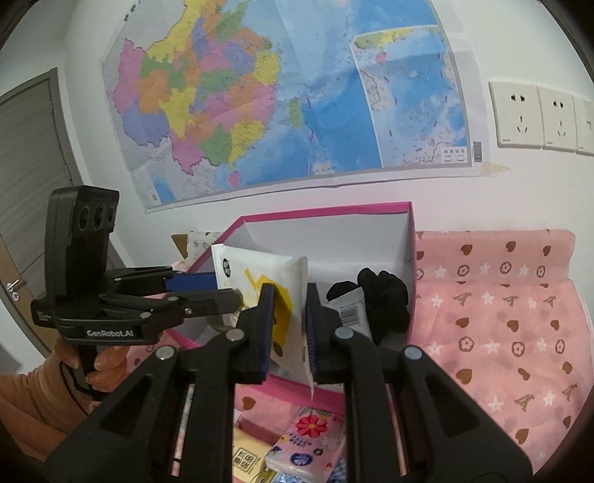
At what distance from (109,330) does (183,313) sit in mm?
53

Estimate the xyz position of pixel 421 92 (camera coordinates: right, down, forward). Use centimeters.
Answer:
(16.5, -17.3, 20.7)

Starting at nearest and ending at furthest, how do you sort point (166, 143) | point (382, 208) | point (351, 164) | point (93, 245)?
point (93, 245) < point (382, 208) < point (351, 164) < point (166, 143)

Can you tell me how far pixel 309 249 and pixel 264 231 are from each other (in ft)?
0.29

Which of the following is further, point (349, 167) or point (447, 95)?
point (349, 167)

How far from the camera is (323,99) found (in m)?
0.27

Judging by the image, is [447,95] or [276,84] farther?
[276,84]

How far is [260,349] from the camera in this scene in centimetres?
7.0

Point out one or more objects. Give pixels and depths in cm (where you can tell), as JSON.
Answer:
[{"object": "pack", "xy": [260, 271], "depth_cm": 13.1}, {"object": "map", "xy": [278, 93], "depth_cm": 29.5}, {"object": "pink patterned cloth", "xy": [501, 316]}, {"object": "small white packet", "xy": [349, 316], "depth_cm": 24.2}, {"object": "box", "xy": [326, 210], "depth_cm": 32.6}]

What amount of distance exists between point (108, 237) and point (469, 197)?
0.42 meters

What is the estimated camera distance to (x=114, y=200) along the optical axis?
161 millimetres

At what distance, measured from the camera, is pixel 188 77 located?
0.35 m

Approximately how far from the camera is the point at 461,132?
20.7 cm

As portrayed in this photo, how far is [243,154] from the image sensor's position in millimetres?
389

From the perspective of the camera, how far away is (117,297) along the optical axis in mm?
122

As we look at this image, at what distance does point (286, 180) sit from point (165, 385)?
1.176 feet

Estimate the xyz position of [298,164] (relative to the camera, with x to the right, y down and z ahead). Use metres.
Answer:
(0.017, -0.108, 0.351)

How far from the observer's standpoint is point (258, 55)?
10.64 inches
